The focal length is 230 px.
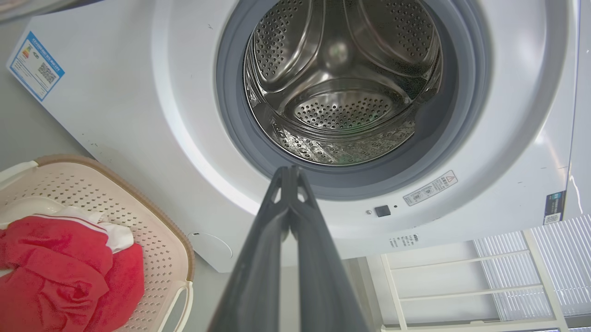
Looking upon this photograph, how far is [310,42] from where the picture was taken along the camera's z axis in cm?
60.5

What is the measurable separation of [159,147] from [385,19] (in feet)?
1.883

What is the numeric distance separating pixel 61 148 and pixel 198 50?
34.7cm

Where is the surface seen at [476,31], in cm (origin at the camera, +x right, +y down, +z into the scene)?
(19.5, -13.8, 23.5)

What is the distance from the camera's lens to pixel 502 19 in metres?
0.223

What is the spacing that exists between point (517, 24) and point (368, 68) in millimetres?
416

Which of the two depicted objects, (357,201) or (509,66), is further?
(357,201)

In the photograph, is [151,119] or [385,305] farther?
[385,305]

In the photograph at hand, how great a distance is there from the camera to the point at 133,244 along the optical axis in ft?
1.366

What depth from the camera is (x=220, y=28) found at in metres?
0.279

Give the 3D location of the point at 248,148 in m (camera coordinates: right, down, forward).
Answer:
(-0.074, -0.019, 0.375)

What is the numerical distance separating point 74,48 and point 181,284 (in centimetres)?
40.4

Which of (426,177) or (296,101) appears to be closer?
(426,177)

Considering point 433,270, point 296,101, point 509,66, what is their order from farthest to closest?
1. point 433,270
2. point 296,101
3. point 509,66

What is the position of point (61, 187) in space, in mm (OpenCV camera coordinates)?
(-367, 43, 350)

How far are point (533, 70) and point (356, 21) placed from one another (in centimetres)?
41.5

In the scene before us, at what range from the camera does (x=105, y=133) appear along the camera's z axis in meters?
0.389

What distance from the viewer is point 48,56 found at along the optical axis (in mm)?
321

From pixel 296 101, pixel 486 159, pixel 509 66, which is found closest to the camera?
pixel 509 66

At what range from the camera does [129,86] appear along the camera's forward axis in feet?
1.069

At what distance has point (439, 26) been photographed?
0.792 feet

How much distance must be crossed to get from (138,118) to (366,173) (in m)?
0.382

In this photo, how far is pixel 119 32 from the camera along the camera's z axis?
283 mm
